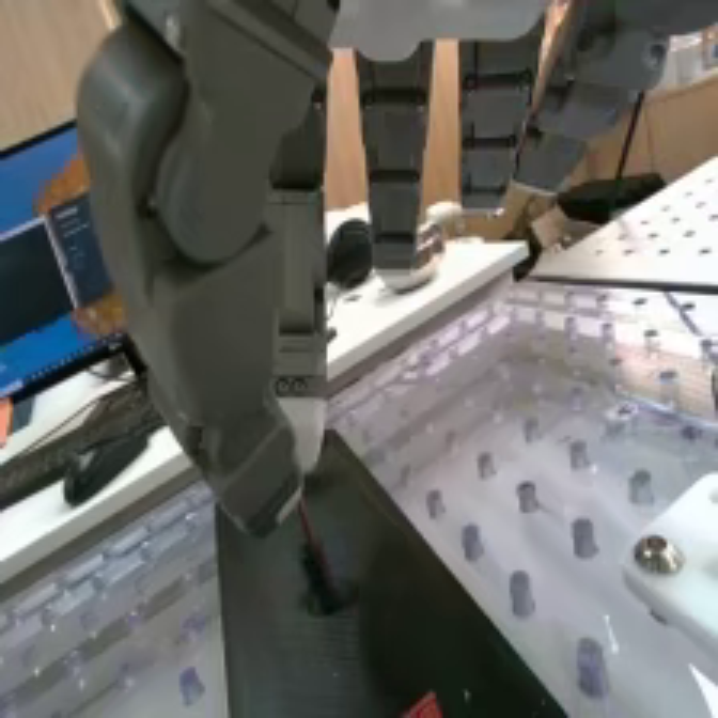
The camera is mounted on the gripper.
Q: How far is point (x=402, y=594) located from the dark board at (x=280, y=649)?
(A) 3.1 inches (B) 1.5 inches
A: B
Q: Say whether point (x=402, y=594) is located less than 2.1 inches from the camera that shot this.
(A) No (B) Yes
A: A
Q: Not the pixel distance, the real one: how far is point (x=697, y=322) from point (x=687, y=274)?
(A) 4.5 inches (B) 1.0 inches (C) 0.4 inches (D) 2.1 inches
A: D
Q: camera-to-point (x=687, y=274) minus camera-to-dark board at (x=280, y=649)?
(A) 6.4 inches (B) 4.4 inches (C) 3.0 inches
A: B
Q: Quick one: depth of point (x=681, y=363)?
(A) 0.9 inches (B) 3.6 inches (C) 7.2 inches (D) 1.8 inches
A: C
